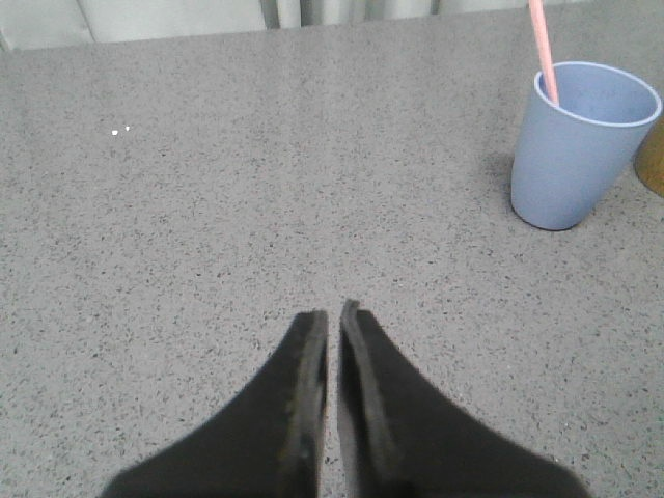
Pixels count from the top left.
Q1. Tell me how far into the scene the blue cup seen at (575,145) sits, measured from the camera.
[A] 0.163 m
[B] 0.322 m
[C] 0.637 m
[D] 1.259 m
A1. [B] 0.322 m

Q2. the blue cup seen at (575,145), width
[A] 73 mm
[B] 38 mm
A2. [A] 73 mm

